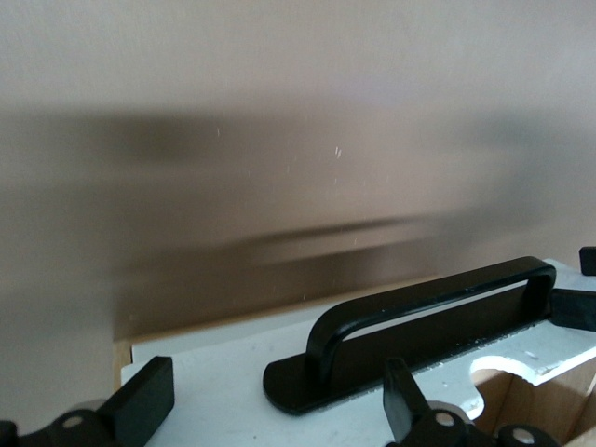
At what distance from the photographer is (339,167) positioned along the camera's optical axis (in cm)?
30.7

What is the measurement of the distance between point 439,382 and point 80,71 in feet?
0.833

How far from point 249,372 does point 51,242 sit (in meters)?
0.156

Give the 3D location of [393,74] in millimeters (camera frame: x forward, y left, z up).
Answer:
(295, -76, 126)

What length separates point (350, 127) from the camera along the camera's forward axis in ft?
0.971

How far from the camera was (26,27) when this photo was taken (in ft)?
0.606

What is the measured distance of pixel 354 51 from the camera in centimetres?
27.2

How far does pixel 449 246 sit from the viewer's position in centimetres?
41.7

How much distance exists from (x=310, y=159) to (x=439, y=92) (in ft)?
0.454

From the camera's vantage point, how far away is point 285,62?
25.2 cm

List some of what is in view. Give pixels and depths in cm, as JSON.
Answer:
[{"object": "white panel", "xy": [224, 372], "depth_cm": 17.4}, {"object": "handle", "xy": [428, 297], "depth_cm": 18.7}]

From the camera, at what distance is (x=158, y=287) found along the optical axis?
0.274m

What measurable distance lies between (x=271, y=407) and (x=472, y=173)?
0.331 metres

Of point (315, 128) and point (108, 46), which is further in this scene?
point (315, 128)

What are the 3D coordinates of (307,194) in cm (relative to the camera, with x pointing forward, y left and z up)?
(30.3, -0.6, 2.8)

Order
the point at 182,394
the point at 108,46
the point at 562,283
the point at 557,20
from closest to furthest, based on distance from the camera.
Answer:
1. the point at 182,394
2. the point at 108,46
3. the point at 562,283
4. the point at 557,20

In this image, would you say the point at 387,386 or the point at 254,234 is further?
the point at 254,234

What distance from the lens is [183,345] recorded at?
10.88 inches
